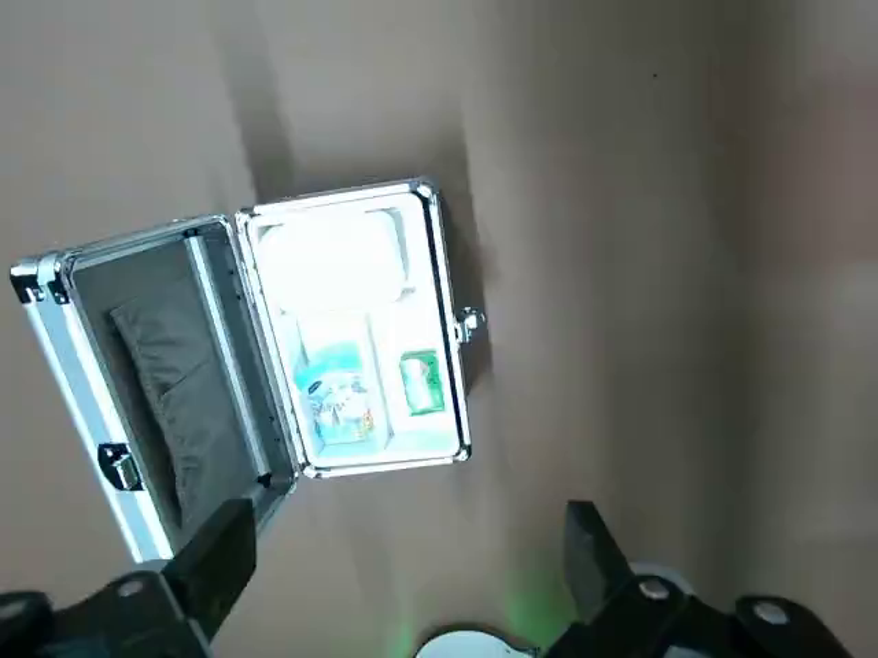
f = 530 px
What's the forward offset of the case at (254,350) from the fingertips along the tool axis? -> About 12.3 in.
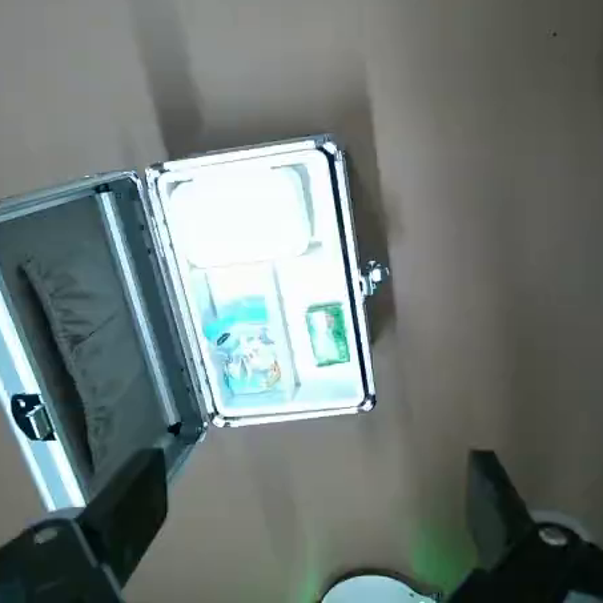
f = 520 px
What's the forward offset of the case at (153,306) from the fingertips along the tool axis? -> About 11.9 in.
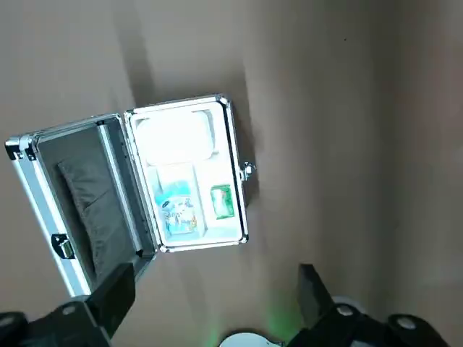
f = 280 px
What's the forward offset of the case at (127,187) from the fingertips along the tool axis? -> About 12.0 in.
